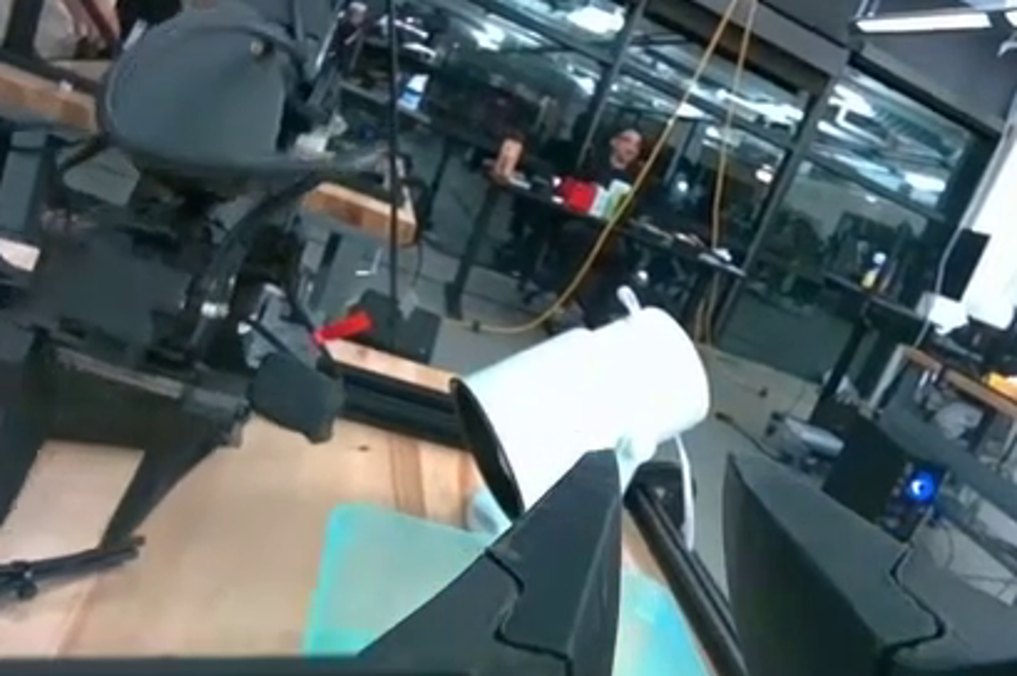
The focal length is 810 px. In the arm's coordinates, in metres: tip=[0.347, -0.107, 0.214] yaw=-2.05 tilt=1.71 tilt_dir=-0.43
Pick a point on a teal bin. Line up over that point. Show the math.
Teal bin: pixel (396, 555)
Going straight down, the gripper lands: below the picture
Error right in the picture: about -0.058 m
Error up in the picture: about 0.273 m
Picture right, in the arm's axes = (cos(yaw), sin(yaw)) = (cos(-2.05), sin(-2.05)) = (-0.461, -0.887)
Picture up, in the arm's axes = (-sin(yaw), cos(yaw)) = (0.887, -0.461)
Move = error right * picture right + error up * picture up = -0.058 * (-0.461, -0.887) + 0.273 * (0.887, -0.461) = (0.269, -0.074) m
New position = tip + move = (0.347, -0.107) + (0.269, -0.074) = (0.616, -0.181) m
Distance to move = sqrt(0.269^2 + (-0.074)^2) = 0.279 m
Lined up already (within 0.02 m)? 0.279 >= 0.02, so no
